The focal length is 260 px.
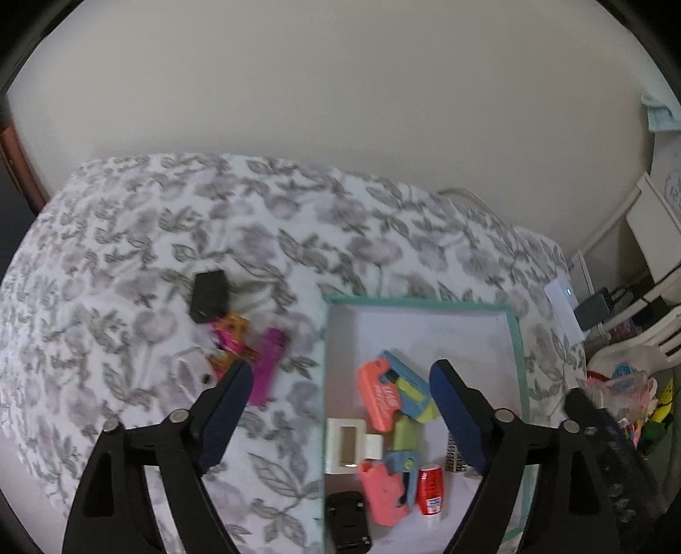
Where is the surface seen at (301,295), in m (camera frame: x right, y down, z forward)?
(-0.043, 0.003, 0.292)

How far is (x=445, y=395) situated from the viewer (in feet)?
0.294

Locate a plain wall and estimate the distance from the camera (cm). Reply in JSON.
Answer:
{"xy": [341, 106], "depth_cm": 33.6}

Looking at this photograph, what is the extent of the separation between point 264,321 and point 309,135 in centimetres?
32.1

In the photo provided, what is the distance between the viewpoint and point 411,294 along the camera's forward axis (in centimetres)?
30.3

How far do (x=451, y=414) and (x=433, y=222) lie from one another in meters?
0.340

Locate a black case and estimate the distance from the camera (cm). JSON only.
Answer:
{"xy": [209, 294], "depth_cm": 25.1}

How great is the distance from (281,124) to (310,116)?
0.055 m

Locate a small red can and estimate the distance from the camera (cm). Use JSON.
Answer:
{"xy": [431, 490], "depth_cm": 18.4}

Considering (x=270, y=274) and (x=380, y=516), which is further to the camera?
(x=270, y=274)

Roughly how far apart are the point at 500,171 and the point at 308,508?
54.8 centimetres

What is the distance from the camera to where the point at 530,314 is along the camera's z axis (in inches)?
12.42

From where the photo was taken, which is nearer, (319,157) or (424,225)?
(424,225)

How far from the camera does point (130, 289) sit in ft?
0.876

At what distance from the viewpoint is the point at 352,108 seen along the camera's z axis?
0.336 meters

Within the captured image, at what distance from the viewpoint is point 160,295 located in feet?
0.886

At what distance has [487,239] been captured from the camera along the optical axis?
0.372m

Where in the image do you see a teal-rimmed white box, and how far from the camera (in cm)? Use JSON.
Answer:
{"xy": [419, 304], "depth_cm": 27.6}

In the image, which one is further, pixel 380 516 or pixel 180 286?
pixel 180 286

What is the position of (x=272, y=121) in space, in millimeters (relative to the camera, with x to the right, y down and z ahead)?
(-116, -295, 371)

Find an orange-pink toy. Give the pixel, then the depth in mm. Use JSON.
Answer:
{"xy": [232, 337], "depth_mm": 238}

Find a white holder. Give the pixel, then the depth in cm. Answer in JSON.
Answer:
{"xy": [346, 443], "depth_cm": 19.8}

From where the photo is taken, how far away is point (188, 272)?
0.289 metres
